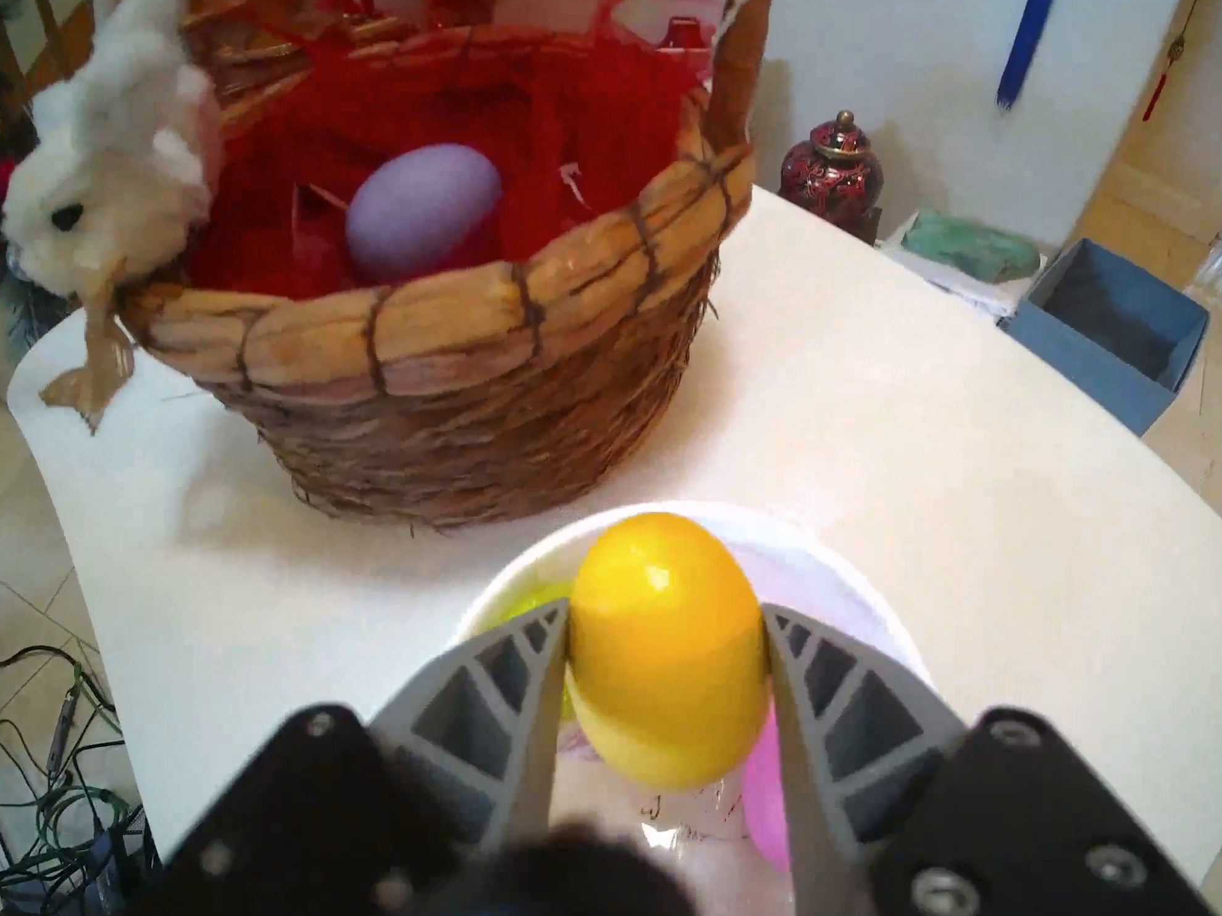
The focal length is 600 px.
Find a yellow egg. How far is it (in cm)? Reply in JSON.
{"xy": [668, 676], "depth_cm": 11.0}
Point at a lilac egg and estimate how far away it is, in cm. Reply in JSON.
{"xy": [426, 200], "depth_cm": 17.7}
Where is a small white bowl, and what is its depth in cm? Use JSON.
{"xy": [690, 833], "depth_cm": 17.1}
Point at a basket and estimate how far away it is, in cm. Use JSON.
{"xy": [449, 400], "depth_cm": 16.7}
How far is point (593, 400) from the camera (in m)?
0.203
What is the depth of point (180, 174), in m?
0.145
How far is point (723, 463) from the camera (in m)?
0.270
